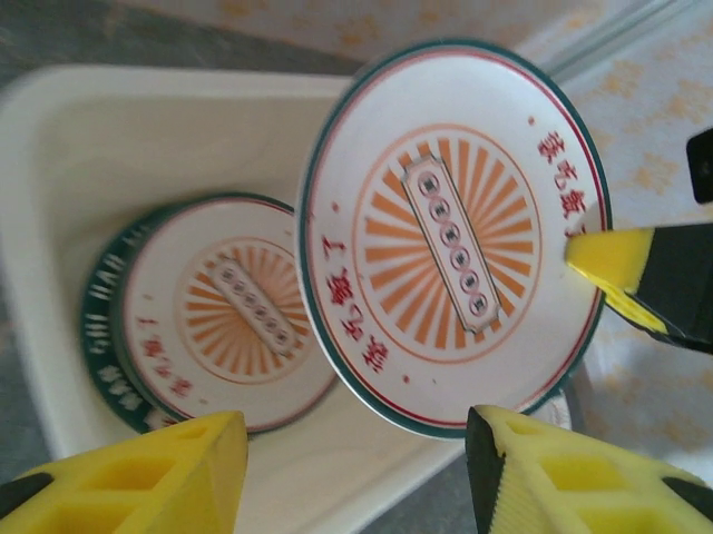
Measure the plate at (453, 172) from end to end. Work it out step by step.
Physical size ~ 17.5 cm
Edges: (453, 40), (453, 437)
Size in pixels = 437 - 40 = 397 px
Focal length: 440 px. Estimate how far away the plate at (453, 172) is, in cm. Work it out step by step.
Depth = focal length * physical size / size in pixels = 440 * 17.5 / 397 = 19.4 cm
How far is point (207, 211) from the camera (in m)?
0.325
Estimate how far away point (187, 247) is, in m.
0.315
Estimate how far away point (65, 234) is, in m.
0.232
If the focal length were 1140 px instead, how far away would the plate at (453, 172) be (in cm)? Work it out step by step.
Depth = focal length * physical size / size in pixels = 1140 * 17.5 / 397 = 50.3 cm
